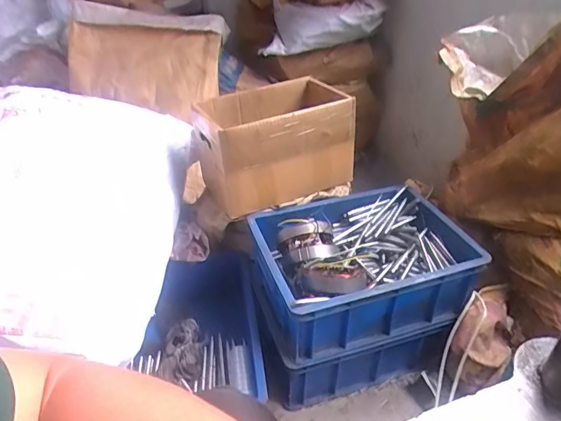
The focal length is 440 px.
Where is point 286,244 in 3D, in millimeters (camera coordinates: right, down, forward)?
(12, 68, 883)

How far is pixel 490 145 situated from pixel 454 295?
41.3cm

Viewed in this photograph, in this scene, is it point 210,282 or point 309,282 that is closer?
point 309,282

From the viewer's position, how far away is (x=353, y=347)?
0.84 m

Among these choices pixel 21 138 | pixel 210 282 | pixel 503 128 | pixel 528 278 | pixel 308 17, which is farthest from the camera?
pixel 308 17

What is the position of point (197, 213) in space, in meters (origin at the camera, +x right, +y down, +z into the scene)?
(-0.187, 0.008, 1.000)

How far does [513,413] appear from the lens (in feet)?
1.35

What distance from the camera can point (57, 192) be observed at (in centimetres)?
83.8

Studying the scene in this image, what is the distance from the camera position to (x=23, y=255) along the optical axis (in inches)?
34.31

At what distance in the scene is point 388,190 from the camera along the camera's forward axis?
105.3cm

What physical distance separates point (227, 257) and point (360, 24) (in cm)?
86.3

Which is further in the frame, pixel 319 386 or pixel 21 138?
pixel 319 386

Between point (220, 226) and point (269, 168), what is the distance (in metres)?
0.17

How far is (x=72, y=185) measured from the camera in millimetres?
861

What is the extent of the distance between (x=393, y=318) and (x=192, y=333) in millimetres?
412

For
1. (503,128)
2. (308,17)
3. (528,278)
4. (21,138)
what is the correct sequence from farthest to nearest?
(308,17) → (503,128) → (528,278) → (21,138)

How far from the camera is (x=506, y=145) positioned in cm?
93.9

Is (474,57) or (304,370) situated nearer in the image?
(304,370)

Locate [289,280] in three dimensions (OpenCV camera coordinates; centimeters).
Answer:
(1.9, 14.2, 89.8)

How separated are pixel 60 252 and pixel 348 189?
2.124ft

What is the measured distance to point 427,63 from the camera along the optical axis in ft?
5.10

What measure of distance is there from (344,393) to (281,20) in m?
1.12

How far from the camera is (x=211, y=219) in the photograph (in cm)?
96.4
